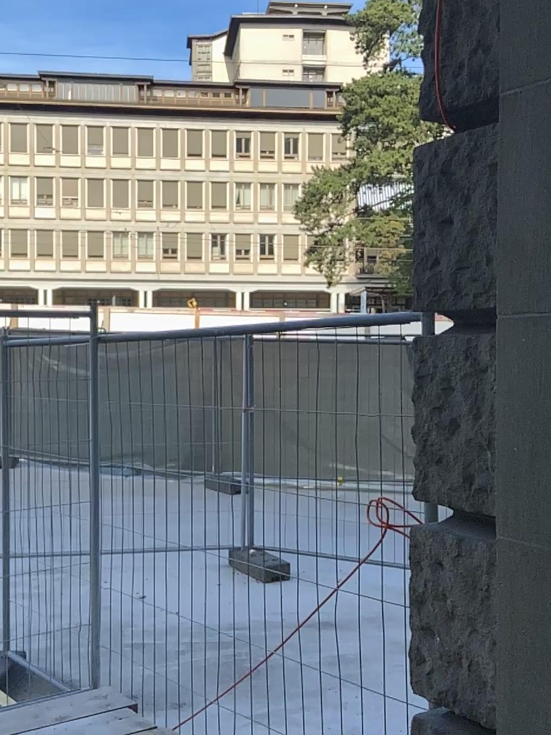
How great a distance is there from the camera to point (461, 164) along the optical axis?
2397 mm

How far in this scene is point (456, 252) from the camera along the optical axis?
2.45 metres

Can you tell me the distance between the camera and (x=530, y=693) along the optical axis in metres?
2.22

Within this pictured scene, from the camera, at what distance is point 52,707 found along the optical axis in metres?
4.47

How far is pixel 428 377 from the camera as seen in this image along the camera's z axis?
2.60 meters

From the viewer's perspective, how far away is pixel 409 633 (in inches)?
105

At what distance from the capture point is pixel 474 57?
7.70ft

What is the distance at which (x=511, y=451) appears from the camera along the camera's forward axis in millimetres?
2304
